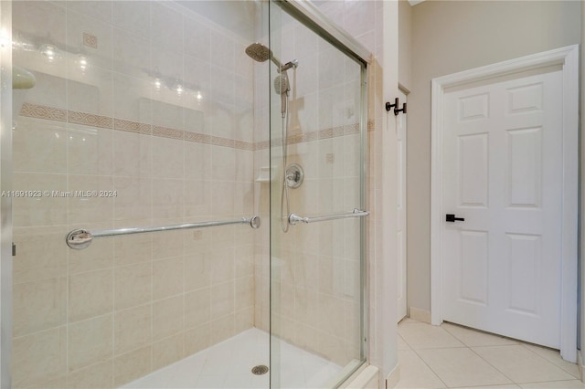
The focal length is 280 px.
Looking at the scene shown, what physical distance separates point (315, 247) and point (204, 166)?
0.83 m

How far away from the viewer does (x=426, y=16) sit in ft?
7.41

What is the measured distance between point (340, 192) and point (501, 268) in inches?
59.2

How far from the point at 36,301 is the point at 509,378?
2.39 meters

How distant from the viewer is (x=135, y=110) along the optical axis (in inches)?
54.8

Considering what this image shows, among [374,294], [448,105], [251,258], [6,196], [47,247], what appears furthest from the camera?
[448,105]

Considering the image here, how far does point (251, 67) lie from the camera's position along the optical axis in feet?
5.48

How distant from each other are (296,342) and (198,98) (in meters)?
1.45

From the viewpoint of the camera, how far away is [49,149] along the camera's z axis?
3.73 ft

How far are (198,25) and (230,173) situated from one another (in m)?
0.89

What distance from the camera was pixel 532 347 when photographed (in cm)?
187

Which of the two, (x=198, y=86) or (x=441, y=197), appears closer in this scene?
(x=198, y=86)

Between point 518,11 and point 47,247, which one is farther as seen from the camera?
point 518,11

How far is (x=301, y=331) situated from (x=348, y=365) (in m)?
0.31

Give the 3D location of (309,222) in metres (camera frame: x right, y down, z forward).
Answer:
(0.08, 0.13, 1.31)

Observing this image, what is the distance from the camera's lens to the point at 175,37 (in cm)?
154

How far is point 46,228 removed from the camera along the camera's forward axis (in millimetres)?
1128

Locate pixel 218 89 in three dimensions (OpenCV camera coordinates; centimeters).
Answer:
(-46, -66, 171)

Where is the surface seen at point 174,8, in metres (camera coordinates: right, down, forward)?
(-0.66, -1.03, 1.53)

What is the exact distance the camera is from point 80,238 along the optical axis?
1146mm

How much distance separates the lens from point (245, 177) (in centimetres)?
179

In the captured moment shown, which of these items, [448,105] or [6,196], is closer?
[6,196]

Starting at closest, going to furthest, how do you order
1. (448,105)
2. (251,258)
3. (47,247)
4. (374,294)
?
(47,247), (374,294), (251,258), (448,105)
